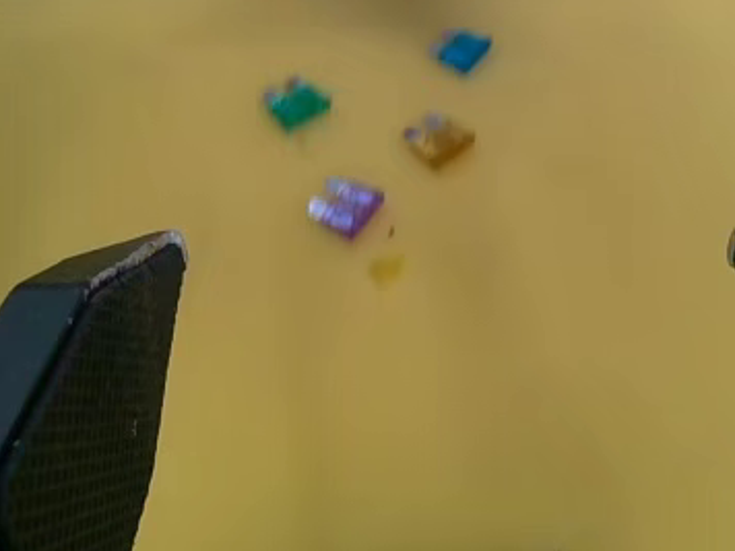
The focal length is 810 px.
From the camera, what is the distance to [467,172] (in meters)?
0.27

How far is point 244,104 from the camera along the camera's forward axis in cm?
27.8

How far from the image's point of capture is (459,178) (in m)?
0.27

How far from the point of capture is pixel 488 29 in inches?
12.17

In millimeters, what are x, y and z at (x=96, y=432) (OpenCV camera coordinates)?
(-24, 14, 75)

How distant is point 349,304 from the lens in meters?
0.24

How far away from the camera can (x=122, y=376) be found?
0.08 metres

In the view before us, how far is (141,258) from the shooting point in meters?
0.09

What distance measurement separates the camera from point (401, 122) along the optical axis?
280mm

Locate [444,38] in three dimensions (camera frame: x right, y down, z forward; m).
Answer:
(0.030, -0.091, 0.303)

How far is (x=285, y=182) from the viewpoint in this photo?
262mm

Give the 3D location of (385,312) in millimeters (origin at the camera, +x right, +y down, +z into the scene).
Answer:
(5, 11, 240)
